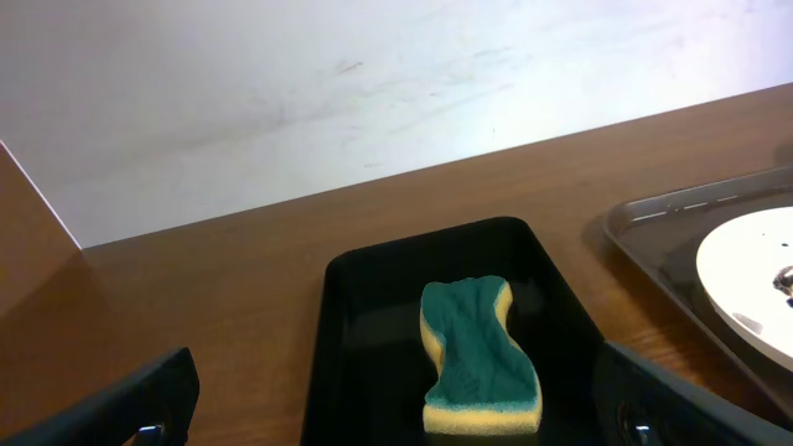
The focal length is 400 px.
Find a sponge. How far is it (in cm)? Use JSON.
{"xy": [483, 400], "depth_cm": 22.9}
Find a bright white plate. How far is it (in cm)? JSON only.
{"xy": [745, 253], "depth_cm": 31.3}
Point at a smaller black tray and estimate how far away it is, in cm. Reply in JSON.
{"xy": [373, 373], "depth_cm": 30.9}
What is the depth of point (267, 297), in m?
0.429
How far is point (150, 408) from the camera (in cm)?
7.8
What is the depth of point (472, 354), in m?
0.260
